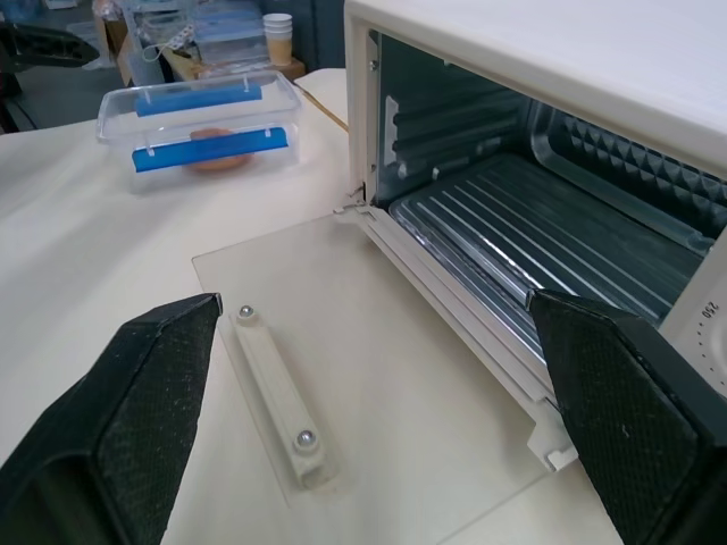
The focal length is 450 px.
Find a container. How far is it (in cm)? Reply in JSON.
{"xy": [155, 112], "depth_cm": 50.6}
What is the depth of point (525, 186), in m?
0.37
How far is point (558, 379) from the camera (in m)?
0.09
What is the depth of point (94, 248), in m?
0.39
